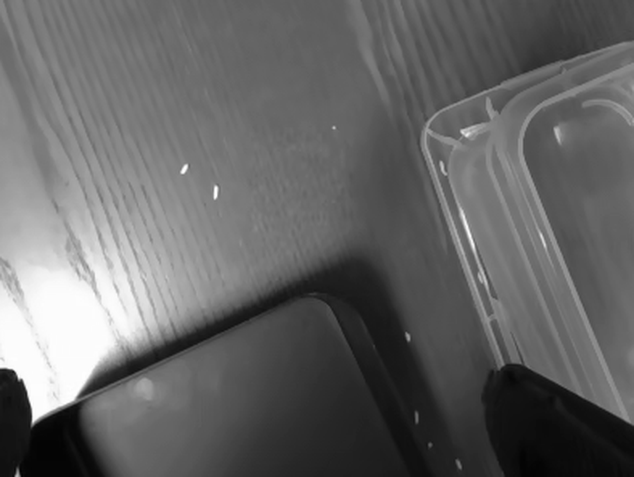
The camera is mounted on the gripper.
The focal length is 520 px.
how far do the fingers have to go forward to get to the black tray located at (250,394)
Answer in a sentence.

To be level with the black tray located at (250,394), the gripper must still advance 14.8 centimetres.

